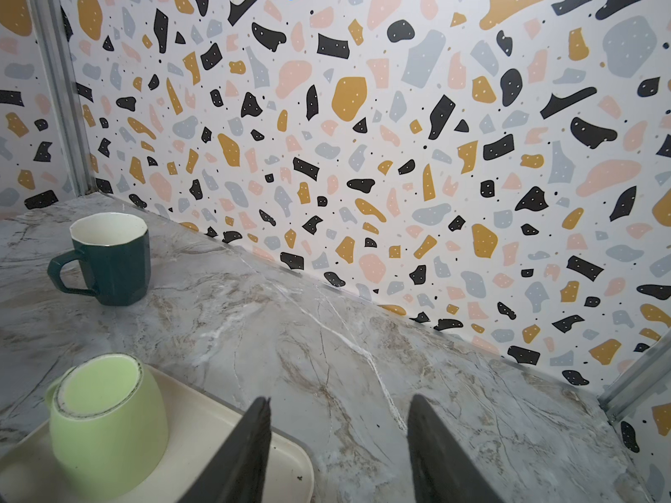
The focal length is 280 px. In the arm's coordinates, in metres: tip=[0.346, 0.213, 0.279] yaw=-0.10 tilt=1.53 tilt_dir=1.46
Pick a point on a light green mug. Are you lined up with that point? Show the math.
Light green mug: pixel (109, 423)
Where the gripper would land if lowered straight down: below the picture
Gap right in the picture: about -0.146 m
Gap up in the picture: about 0.077 m
Picture right, in the arm's axes = (cos(yaw), sin(yaw)) = (cos(-0.10), sin(-0.10)) = (0.995, -0.100)
Picture up, in the arm's axes = (-sin(yaw), cos(yaw)) = (0.100, 0.995)
Move = gap right * picture right + gap up * picture up = -0.146 * (0.995, -0.100) + 0.077 * (0.100, 0.995) = (-0.138, 0.091) m
Goal = tip + move = (0.346, 0.213) + (-0.138, 0.091) = (0.208, 0.304) m
Distance to move = sqrt((-0.138)^2 + 0.091^2) = 0.165 m
Lined up (within 0.02 m)? 0.165 >= 0.02, so no
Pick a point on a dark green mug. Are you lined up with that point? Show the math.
Dark green mug: pixel (111, 262)
Where the gripper would land if lowered straight down: below the picture
Gap right in the picture: about -0.265 m
Gap up in the picture: about 0.262 m
Picture right, in the arm's axes = (cos(yaw), sin(yaw)) = (cos(-0.10), sin(-0.10)) = (0.995, -0.100)
Picture up, in the arm's axes = (-sin(yaw), cos(yaw)) = (0.100, 0.995)
Move = gap right * picture right + gap up * picture up = -0.265 * (0.995, -0.100) + 0.262 * (0.100, 0.995) = (-0.237, 0.287) m
Goal = tip + move = (0.346, 0.213) + (-0.237, 0.287) = (0.109, 0.500) m
Distance to move = sqrt((-0.237)^2 + 0.287^2) = 0.372 m
Lined up (within 0.02 m)? 0.372 >= 0.02, so no
